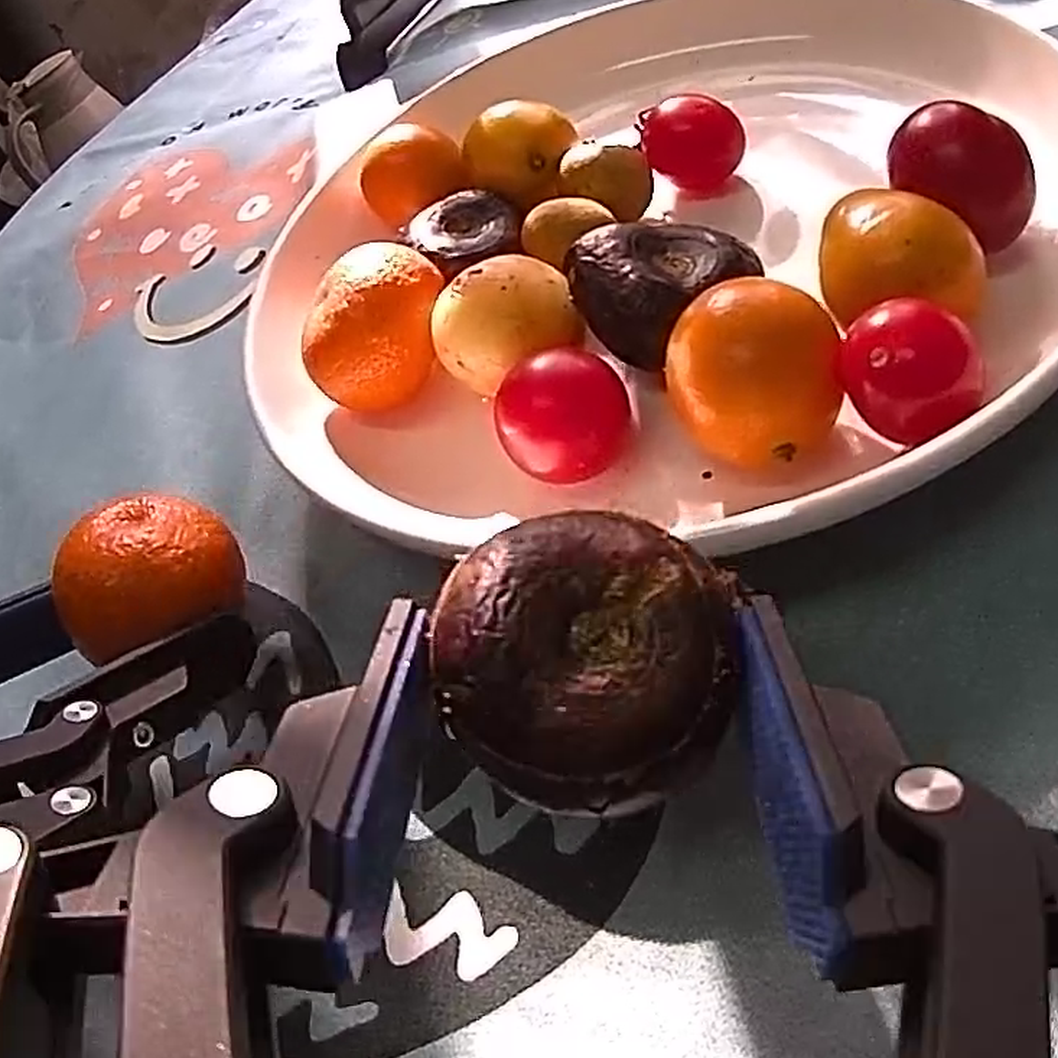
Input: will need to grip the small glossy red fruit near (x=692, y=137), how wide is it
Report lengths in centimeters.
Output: 3.0 centimeters
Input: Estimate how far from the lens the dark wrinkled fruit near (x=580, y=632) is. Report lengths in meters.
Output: 0.113 meters
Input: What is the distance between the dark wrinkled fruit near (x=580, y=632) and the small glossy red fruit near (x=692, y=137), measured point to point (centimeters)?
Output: 18.4 centimeters
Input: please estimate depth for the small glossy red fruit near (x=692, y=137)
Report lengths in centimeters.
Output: 25.8 centimeters
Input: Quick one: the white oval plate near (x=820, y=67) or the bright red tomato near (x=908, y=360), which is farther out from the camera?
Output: The white oval plate
